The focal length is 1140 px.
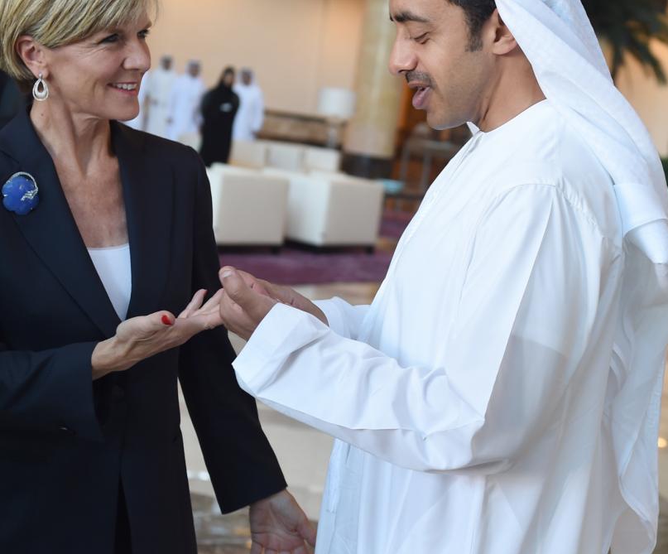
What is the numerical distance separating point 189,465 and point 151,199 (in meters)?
2.90

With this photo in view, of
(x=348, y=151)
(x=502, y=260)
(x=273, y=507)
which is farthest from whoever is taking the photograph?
(x=348, y=151)

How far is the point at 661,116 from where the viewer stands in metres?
25.4

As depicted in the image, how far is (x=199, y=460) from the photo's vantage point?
4.79m

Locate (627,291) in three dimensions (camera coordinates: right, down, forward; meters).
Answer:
(0.45, 0.02, 1.74)

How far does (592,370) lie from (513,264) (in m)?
0.26

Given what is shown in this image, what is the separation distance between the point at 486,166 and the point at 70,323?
688 millimetres

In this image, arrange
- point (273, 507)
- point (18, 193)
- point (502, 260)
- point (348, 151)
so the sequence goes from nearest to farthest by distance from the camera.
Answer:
point (502, 260) < point (18, 193) < point (273, 507) < point (348, 151)

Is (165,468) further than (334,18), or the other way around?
(334,18)

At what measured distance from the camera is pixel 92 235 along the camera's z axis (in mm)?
1864

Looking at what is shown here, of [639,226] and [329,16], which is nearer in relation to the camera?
[639,226]

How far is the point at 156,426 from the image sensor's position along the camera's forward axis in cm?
188

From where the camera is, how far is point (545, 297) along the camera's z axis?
1.49m

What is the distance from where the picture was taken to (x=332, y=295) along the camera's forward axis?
9.21 metres

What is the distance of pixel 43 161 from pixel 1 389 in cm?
38

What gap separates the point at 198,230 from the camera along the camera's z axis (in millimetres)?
2021

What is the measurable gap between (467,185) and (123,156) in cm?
61

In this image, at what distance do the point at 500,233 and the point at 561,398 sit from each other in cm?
25

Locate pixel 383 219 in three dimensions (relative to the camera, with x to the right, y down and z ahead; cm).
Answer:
(74, -86, 1696)

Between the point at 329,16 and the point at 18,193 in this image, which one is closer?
the point at 18,193

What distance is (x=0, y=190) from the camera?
1.78 meters

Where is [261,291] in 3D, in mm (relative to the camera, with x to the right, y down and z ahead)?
(-108, 21, 1707)

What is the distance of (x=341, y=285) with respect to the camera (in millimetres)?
9831
